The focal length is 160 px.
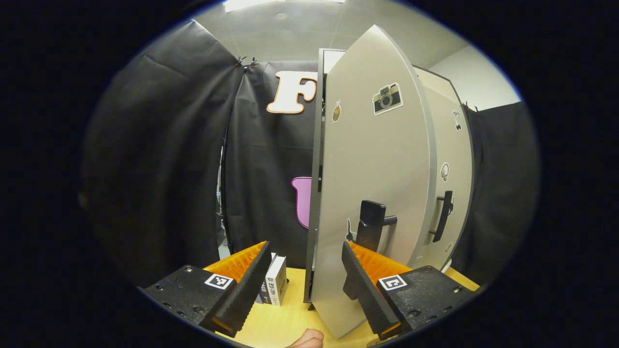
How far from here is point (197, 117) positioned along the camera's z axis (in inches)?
17.65

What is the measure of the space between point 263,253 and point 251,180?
0.602 meters

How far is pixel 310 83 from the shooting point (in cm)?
63.5

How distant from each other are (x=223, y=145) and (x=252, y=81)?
43.9 centimetres

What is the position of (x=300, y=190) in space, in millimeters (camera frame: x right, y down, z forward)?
(-35, 71, 679)

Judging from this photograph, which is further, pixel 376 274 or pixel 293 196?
pixel 293 196

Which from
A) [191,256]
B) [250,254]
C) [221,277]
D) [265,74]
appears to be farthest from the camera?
[265,74]

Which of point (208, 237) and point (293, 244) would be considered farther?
point (293, 244)

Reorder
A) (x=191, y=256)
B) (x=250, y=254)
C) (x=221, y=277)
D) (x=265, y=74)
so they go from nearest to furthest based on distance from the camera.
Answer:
(x=221, y=277) → (x=250, y=254) → (x=191, y=256) → (x=265, y=74)

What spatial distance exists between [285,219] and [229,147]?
0.461 m

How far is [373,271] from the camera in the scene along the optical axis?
0.084 m

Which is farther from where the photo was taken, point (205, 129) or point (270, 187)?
point (270, 187)

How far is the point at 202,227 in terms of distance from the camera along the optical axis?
53.1 centimetres

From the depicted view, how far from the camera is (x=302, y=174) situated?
67.6 centimetres

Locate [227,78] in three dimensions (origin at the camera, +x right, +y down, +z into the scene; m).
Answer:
(-0.399, -0.546, 0.533)

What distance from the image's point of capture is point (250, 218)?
68.0 cm

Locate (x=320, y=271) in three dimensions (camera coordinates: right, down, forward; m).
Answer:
(0.029, 0.263, 0.307)

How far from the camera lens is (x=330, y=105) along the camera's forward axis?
307 millimetres

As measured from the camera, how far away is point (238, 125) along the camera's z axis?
2.109 ft

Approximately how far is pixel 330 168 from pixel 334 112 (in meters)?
0.132

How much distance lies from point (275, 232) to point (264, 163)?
1.251ft

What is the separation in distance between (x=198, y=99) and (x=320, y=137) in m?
0.532

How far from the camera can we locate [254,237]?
68.6 centimetres
